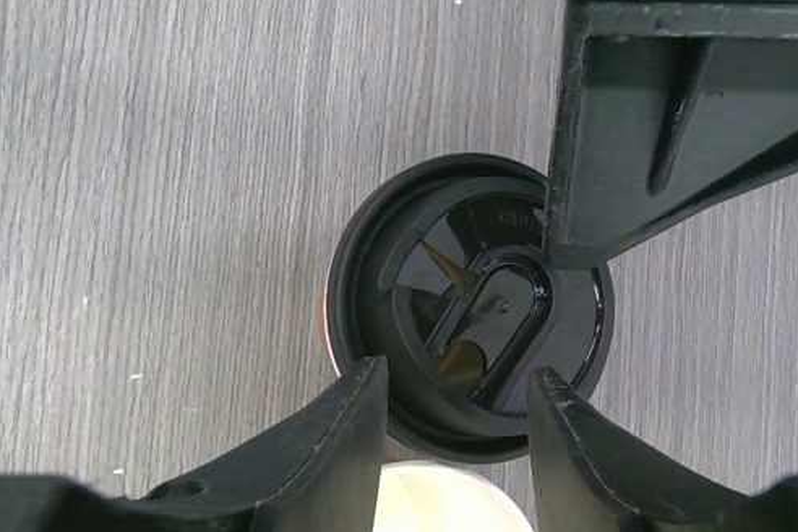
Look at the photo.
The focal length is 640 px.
1. How far do I need to slide sideways to line up with the black lid in meters?
0.003 left
